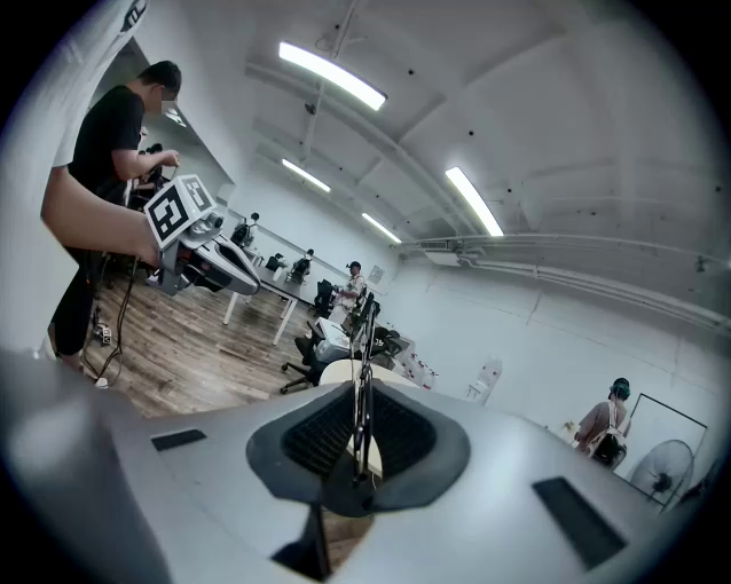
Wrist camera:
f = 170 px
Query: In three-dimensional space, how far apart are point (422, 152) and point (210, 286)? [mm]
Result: Approximately 3141 millimeters
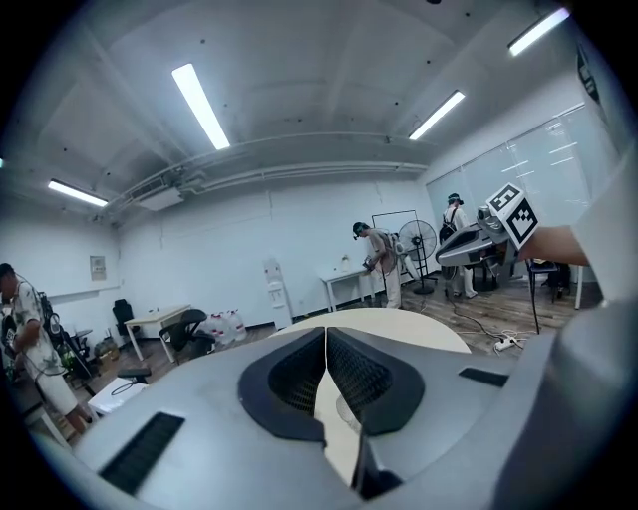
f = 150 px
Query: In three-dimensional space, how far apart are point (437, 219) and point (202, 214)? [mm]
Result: Approximately 5306 millimeters
